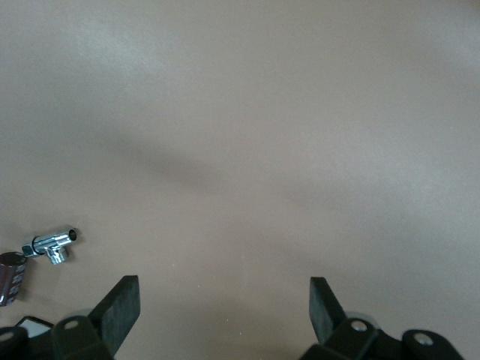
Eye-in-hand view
the small metal fitting at [52, 244] left-right offset - left: 21.7 cm
tool tip to the small metal fitting at [52, 244] along axis - 17.9 cm
